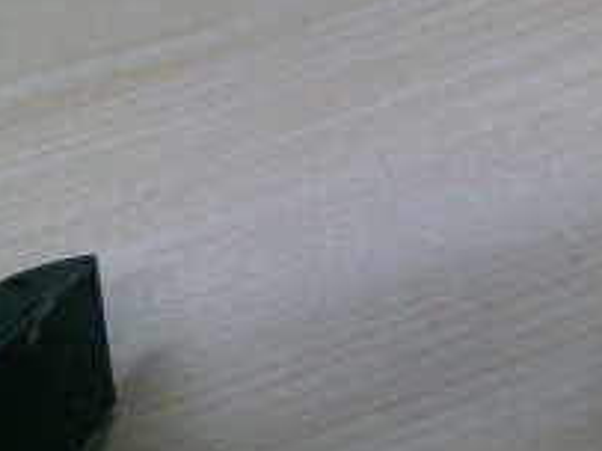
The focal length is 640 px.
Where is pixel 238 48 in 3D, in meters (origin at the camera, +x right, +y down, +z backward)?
(-0.012, -0.036, -0.134)

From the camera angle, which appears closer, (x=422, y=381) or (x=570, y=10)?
(x=422, y=381)

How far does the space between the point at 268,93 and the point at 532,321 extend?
0.217ft

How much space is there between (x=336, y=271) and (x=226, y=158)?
0.102 ft

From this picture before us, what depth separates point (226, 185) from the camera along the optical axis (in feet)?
0.390

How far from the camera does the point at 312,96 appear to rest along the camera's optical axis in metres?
0.127

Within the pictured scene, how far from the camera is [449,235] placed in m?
0.110

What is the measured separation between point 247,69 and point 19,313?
2.93 inches

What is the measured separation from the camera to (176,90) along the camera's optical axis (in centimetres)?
13.0

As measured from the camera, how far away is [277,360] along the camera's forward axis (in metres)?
0.103

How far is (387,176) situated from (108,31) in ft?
0.224

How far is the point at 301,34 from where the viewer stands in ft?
0.443

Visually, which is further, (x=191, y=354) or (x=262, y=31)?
(x=262, y=31)

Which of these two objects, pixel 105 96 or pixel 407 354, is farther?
pixel 105 96

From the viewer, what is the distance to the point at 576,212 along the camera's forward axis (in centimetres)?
11.0

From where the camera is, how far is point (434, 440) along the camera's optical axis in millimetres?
95

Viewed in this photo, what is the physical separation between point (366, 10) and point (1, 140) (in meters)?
0.077

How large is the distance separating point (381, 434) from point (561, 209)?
5.1cm

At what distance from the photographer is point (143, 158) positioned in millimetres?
123

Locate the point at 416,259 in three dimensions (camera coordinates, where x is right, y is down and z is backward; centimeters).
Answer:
(2.0, 0.6, -10.9)

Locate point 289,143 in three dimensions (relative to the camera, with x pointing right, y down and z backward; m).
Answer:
(-0.002, -0.015, -0.122)
